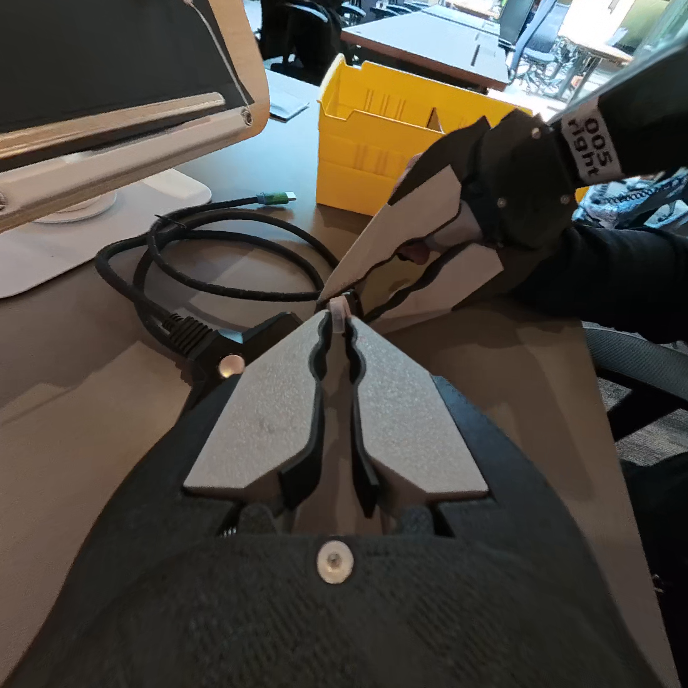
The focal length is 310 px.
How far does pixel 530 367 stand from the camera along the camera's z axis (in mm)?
275

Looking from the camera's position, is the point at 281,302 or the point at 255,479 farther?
the point at 281,302

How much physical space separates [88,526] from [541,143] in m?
0.308

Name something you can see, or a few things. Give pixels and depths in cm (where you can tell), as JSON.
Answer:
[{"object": "black cable", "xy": [186, 332]}, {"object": "switch", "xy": [228, 354], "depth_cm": 18.1}, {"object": "yellow bin", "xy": [372, 144], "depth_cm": 30.8}]

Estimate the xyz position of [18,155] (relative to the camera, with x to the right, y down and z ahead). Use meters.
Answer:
(-0.164, -0.095, 0.153)

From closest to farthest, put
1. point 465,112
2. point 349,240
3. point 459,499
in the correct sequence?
point 459,499 → point 349,240 → point 465,112

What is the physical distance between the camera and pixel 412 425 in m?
0.079

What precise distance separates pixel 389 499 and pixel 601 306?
0.359 meters

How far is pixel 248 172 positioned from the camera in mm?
386

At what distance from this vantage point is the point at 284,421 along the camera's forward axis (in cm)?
7.9

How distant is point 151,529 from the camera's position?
0.057 m

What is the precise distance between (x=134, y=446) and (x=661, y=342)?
496mm

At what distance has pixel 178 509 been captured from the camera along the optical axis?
6.0 centimetres

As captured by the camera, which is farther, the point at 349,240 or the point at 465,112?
the point at 465,112

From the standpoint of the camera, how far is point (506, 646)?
4.2cm

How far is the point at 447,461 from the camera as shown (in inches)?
2.77

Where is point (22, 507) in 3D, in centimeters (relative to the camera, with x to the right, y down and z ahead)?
(-15.5, 7.9, 14.6)

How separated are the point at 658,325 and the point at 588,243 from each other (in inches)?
4.86
